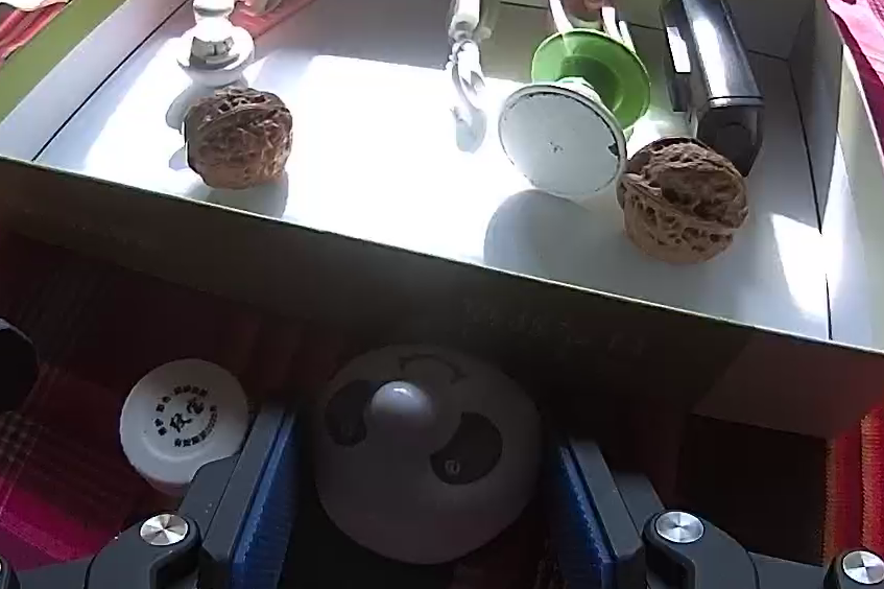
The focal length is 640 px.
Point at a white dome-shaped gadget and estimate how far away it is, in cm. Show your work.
Pixel: (427, 441)
Endpoints: (314, 454), (538, 454)
Size in the image = 538 - 314 = 224 px
Actual size ≈ 4.0 cm
Depth = focal length × actual size / size in the image = 640 × 4.0 / 224 = 11.4 cm
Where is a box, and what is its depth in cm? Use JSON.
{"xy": [810, 347], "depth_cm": 9.5}
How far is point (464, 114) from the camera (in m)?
0.186
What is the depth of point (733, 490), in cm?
11.5
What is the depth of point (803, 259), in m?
0.146
